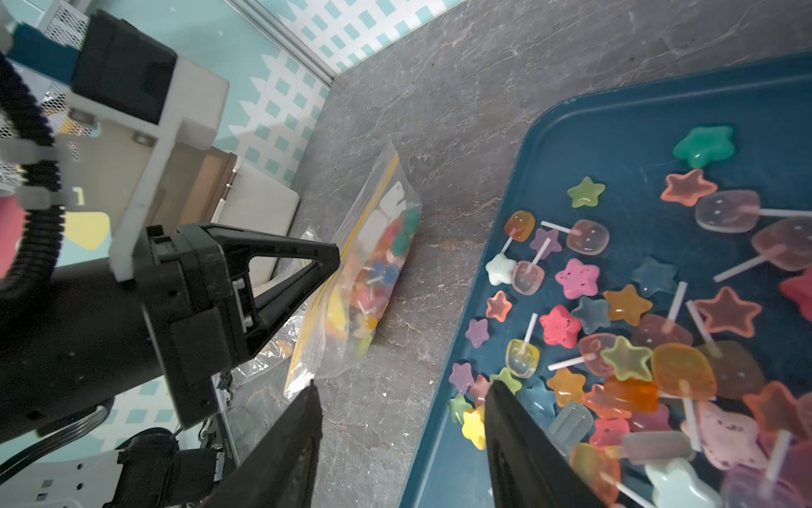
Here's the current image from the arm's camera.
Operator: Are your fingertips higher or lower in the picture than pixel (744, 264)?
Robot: The fingertips are lower in the picture.
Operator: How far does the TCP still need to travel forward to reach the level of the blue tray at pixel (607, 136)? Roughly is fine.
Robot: 17cm or so.
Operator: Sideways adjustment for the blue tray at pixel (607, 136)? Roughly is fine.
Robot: Something like 16cm to the right.
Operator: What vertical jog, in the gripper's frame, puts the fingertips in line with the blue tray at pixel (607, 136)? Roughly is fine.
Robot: Shift 6cm up.
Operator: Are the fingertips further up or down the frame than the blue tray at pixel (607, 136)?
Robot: In the frame, the fingertips appear further down.
